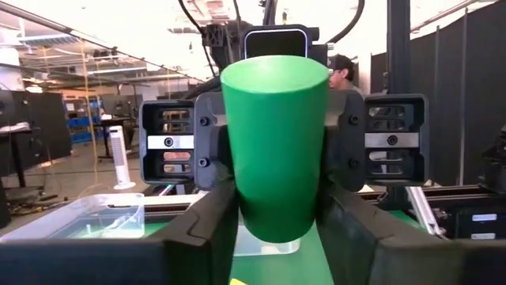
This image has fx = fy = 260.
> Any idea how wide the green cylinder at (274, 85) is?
0.028 m
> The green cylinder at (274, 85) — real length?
0.067 m
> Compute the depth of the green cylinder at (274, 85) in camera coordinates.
0.067 m
